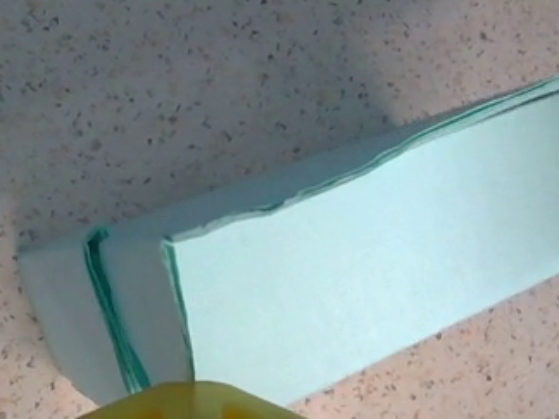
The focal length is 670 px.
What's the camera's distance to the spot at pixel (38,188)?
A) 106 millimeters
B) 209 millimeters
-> B)
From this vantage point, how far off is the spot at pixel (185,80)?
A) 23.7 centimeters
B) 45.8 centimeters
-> A)
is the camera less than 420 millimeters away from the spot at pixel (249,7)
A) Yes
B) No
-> A)
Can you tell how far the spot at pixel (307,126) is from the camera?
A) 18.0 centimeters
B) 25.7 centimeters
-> B)
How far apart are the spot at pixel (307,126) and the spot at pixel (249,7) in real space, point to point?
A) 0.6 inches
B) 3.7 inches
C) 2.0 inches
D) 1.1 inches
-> C)
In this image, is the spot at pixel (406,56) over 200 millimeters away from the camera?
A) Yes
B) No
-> A)
